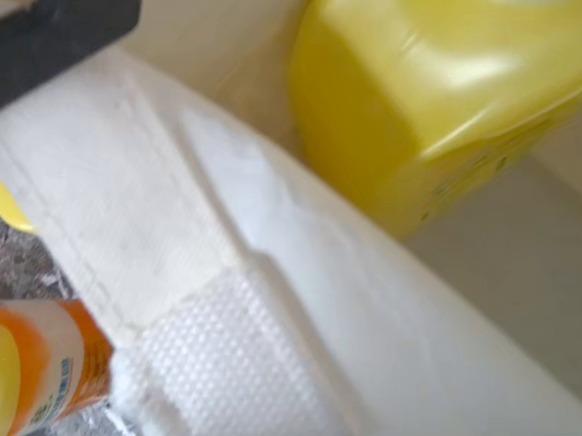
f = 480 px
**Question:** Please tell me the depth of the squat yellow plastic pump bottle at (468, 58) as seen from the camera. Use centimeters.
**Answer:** 12.2

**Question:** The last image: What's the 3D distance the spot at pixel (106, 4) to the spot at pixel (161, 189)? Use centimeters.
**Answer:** 3.2

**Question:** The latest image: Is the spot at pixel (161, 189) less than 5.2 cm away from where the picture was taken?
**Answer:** Nope.

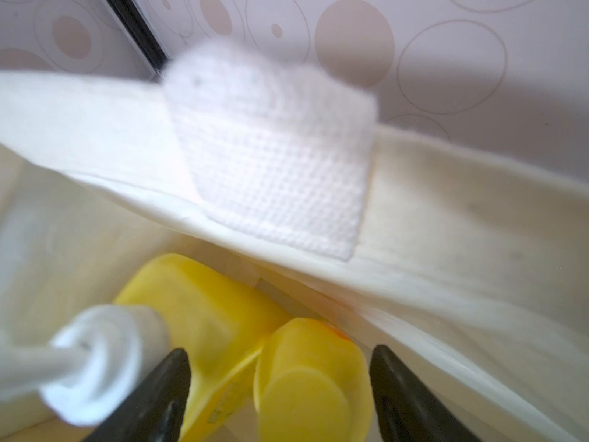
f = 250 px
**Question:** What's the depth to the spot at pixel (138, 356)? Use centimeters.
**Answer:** 8.0

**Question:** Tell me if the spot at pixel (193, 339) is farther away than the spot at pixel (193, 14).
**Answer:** Nope.

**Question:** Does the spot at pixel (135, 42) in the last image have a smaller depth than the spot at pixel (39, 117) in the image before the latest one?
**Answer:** Nope.

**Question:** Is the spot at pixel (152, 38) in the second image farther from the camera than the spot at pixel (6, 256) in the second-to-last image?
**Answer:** Yep.

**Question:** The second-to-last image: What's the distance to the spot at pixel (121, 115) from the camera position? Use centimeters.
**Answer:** 8.5

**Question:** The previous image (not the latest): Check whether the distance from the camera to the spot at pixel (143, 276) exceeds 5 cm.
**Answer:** Yep.

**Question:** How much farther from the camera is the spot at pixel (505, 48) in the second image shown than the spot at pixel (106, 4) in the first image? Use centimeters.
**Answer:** 16.8

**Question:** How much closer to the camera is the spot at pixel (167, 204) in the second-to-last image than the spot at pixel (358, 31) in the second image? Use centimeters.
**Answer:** 20.1

